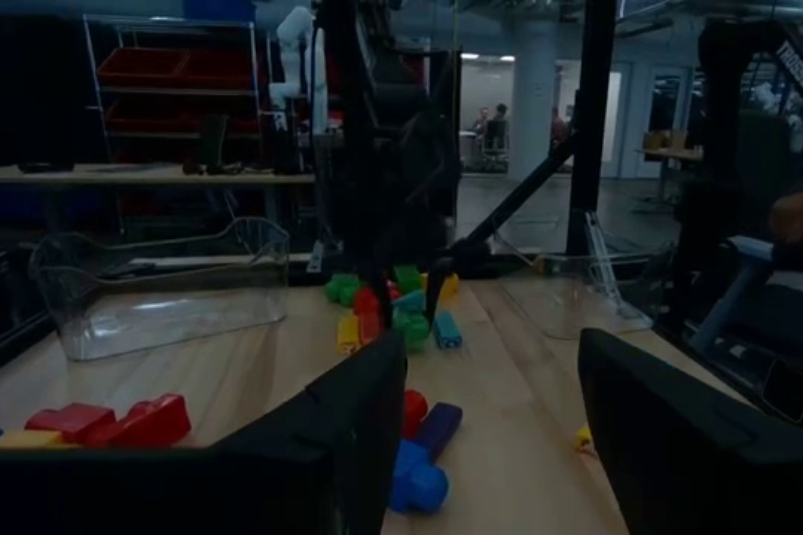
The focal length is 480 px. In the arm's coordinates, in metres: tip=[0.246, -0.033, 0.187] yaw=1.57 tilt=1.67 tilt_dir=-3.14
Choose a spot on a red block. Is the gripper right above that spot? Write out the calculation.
Red block: at (81, 418)
Going straight down, the gripper lands: below the picture
Offset right in the picture ≈ -0.290 m
Offset up in the picture ≈ 0.216 m
Picture right, in the arm's axes = (cos(yaw), sin(yaw)) = (cos(1.57), sin(1.57)) = (0.001, 1.000)
Picture up, in the arm's axes = (-sin(yaw), cos(yaw)) = (-1.000, 0.001)
Move = offset right · picture right + offset up · picture up = -0.290 · (0.001, 1.000) + 0.216 · (-1.000, 0.001) = (-0.216, -0.290) m
Goal = tip + move = (0.246, -0.033) + (-0.216, -0.290) = (0.030, -0.323) m
Length of the move = √((-0.216)² + (-0.290)²) = 0.362 m
Lined up (within 0.02 m)? 0.362 ≥ 0.02, so no
